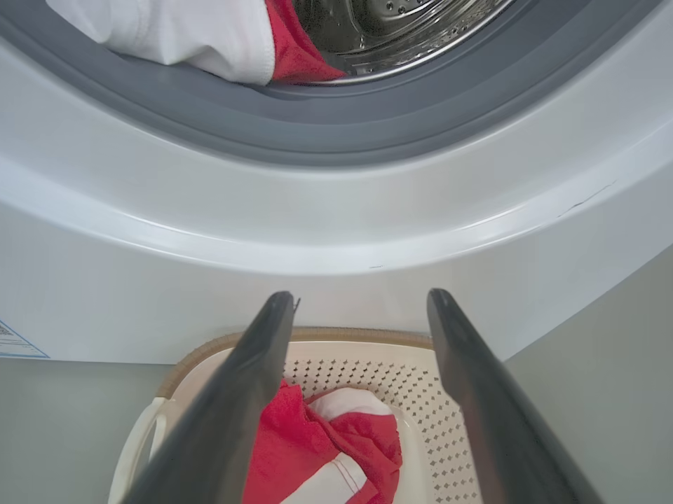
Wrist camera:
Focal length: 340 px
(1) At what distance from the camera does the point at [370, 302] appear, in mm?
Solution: 283 millimetres
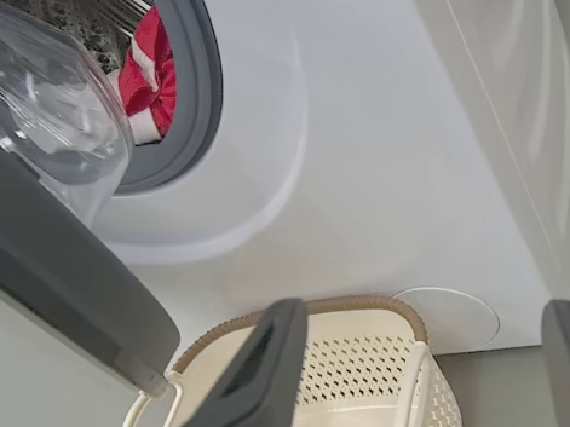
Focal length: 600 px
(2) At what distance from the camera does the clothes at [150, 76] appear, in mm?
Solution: 541 millimetres
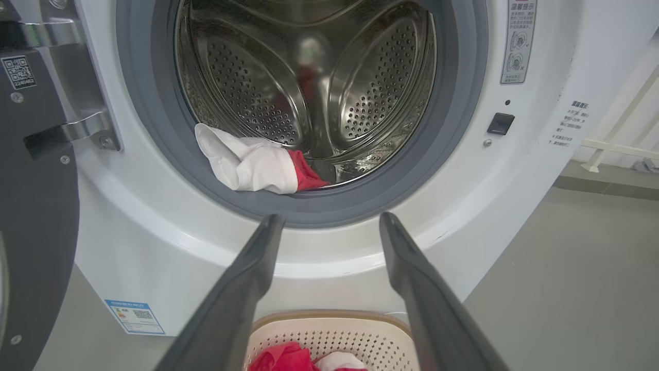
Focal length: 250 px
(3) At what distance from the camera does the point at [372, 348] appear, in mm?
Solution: 443 millimetres
